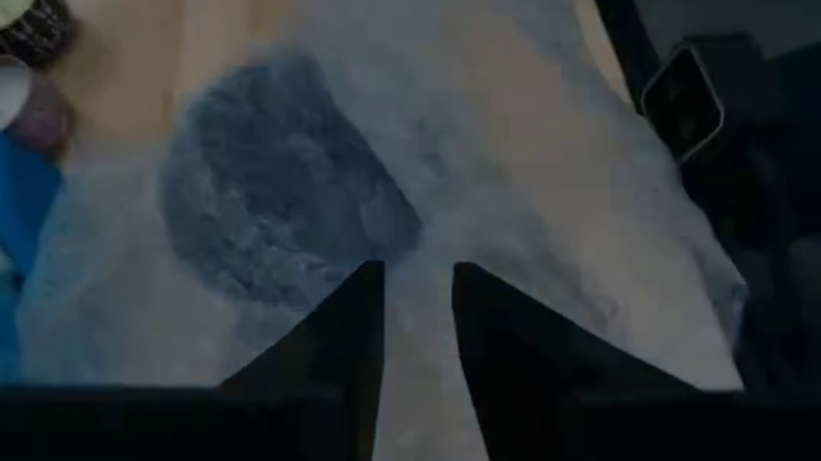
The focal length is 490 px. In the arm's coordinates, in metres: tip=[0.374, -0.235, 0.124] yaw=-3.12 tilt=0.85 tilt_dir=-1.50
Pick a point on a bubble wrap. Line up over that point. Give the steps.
Bubble wrap: at (520, 180)
Going straight down, the gripper lands at: (412, 372)
Gap right in the picture ≈ 0.057 m
Gap up in the picture ≈ 0.087 m
Picture right, in the arm's axes = (cos(yaw), sin(yaw)) = (cos(-3.12), sin(-3.12)) = (-1.000, -0.022)
Picture up, in the arm's axes = (-sin(yaw), cos(yaw)) = (0.022, -1.000)
Move = gap right * picture right + gap up * picture up = 0.057 * (-1.000, -0.022) + 0.087 * (0.022, -1.000) = (-0.055, -0.088) m
Target = tip + move = (0.374, -0.235) + (-0.055, -0.088) = (0.319, -0.323) m
Length of the move = sqrt((-0.055)^2 + (-0.088)^2) = 0.104 m
Lined up before moving (within 0.02 m)? 0.104 >= 0.02, so no
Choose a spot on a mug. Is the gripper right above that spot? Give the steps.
Mug: at (37, 114)
Going straight down, the gripper lands at: (412, 372)
Gap right in the picture ≈ -0.193 m
Gap up in the picture ≈ 0.128 m
Picture right, in the arm's axes = (cos(yaw), sin(yaw)) = (cos(-3.12), sin(-3.12)) = (-1.000, -0.022)
Picture up, in the arm's axes = (-sin(yaw), cos(yaw)) = (0.022, -1.000)
Move = gap right * picture right + gap up * picture up = -0.193 * (-1.000, -0.022) + 0.128 * (0.022, -1.000) = (0.196, -0.124) m
Target = tip + move = (0.374, -0.235) + (0.196, -0.124) = (0.570, -0.359) m
Length of the move = sqrt(0.196^2 + (-0.124)^2) = 0.232 m
Lined up (within 0.02 m)? 0.232 >= 0.02, so no
